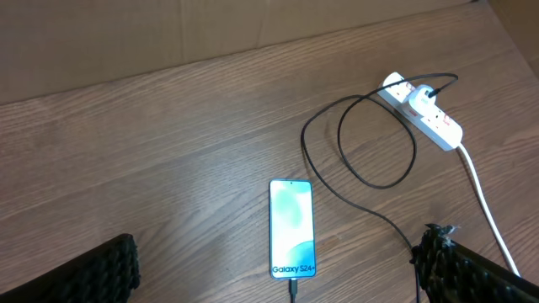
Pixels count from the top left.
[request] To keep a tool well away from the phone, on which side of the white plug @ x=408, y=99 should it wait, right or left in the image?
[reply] right
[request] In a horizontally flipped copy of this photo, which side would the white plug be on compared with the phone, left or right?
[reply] left
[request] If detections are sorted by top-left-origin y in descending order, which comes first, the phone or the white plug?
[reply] the phone
